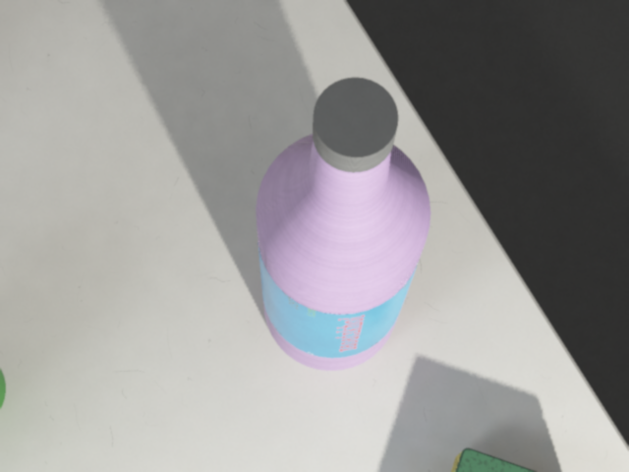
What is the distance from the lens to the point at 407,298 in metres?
0.76

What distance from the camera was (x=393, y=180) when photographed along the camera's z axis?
53.5 centimetres

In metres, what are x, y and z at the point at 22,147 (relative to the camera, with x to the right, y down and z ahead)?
(-0.171, -0.052, 0.780)

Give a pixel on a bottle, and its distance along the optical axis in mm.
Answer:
(340, 230), 534 mm

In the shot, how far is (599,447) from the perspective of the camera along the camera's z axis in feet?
2.42

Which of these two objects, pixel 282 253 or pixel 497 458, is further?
pixel 497 458

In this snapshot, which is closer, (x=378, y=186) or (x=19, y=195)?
(x=378, y=186)

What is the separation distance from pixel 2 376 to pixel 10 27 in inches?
8.42

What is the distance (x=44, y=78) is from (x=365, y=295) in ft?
1.01

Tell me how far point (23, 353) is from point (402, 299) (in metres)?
0.23

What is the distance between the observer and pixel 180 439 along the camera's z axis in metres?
0.74

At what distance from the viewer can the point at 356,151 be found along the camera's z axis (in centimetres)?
46.4

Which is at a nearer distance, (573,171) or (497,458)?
(497,458)

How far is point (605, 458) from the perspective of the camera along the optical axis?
29.01 inches

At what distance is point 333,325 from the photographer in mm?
628

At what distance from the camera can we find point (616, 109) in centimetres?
177.8

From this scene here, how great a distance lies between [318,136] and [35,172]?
13.81 inches

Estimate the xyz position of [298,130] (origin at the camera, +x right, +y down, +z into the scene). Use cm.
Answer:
(-1.0, -6.2, 78.5)
